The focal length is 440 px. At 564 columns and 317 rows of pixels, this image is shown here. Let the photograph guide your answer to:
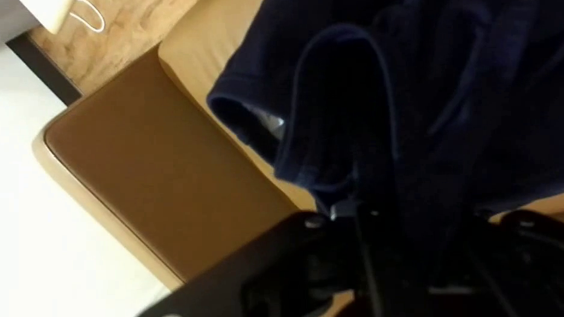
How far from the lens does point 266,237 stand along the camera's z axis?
115mm

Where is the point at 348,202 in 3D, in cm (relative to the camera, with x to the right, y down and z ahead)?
(2.1, 1.3, 13.6)

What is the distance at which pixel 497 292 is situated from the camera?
86mm

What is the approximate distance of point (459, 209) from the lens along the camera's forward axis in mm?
121

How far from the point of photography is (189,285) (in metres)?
0.098

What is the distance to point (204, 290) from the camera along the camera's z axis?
96 millimetres

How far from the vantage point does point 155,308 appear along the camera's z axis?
9.1cm

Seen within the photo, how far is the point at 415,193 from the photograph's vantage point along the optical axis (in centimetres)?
11.8

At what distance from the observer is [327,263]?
12.1 cm

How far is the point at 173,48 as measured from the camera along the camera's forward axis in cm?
74.8

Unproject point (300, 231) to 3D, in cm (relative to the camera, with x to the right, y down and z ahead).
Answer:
(0.5, 1.9, 11.7)

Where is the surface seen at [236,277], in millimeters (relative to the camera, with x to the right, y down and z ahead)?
(-10, 26, 99)

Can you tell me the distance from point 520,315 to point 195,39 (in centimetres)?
68.0
